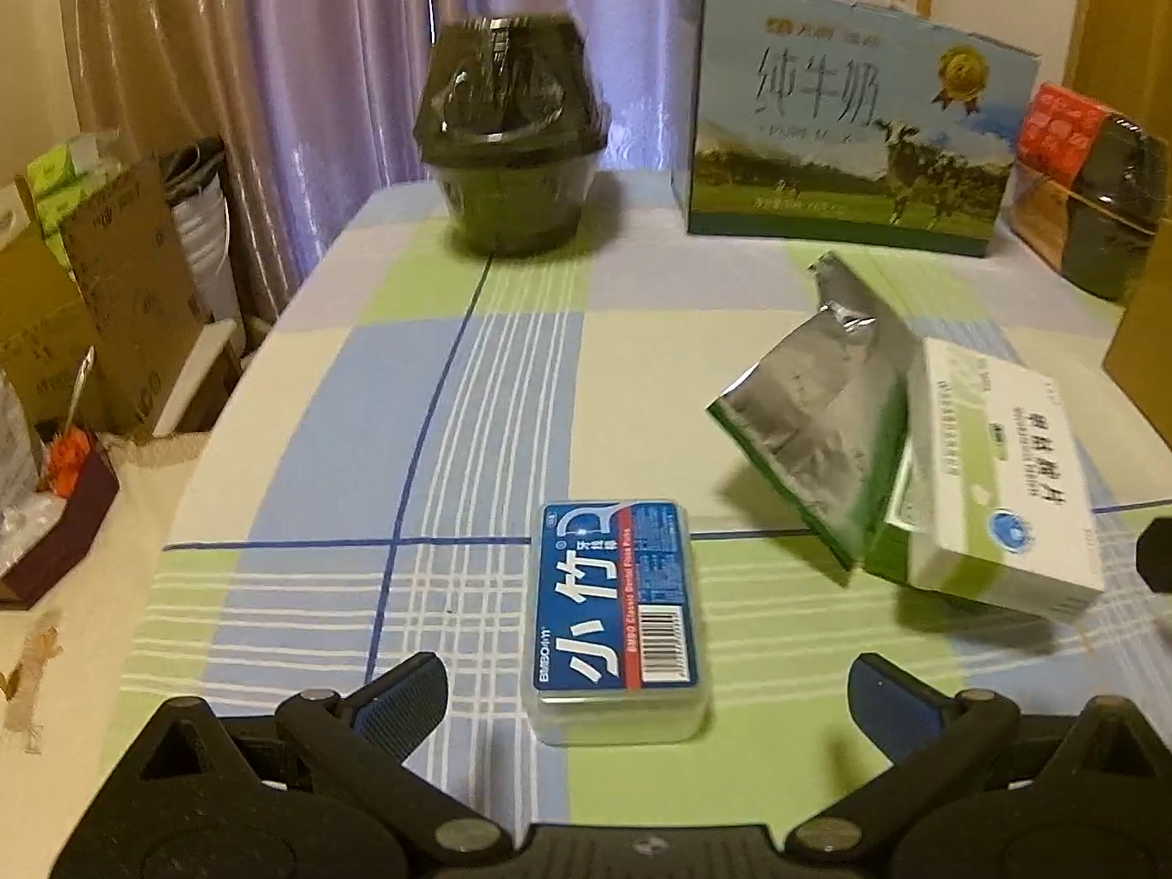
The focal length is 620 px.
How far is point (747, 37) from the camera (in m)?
0.32
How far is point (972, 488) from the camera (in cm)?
19.6
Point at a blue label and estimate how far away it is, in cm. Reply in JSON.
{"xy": [612, 582], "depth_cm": 19.6}
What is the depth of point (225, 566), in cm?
22.4
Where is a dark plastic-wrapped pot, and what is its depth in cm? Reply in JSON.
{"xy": [511, 126], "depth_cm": 31.5}
